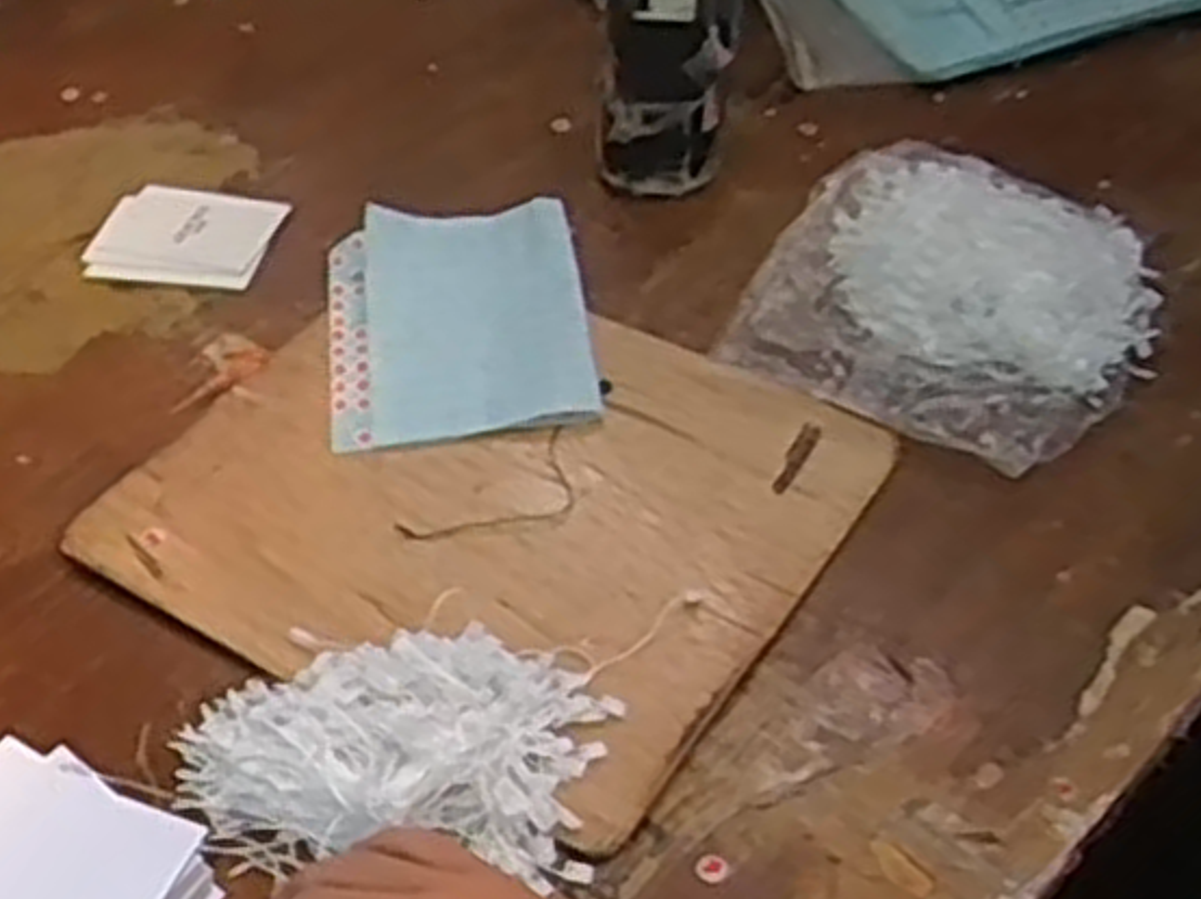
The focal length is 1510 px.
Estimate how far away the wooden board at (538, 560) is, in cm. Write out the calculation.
Endpoints: (61, 545), (895, 440)
True size ≈ 36.9 cm
Size in the image = √((895 - 61)² + (545 - 440)²) = 841 px
Depth = focal length · true size / size in the image = 1510 · 36.9 / 841 = 66.3 cm
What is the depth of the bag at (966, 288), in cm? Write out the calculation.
Endpoints: (784, 229), (1139, 377)
True size ≈ 18.1 cm
Size in the image = √((1139 - 784)² + (377 - 229)²) = 385 px
Depth = focal length · true size / size in the image = 1510 · 18.1 / 385 = 71.0 cm
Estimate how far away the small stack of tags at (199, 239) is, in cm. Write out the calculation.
Endpoints: (83, 275), (291, 207)
True size ≈ 11.7 cm
Size in the image = √((291 - 83)² + (275 - 207)²) = 219 px
Depth = focal length · true size / size in the image = 1510 · 11.7 / 219 = 80.7 cm
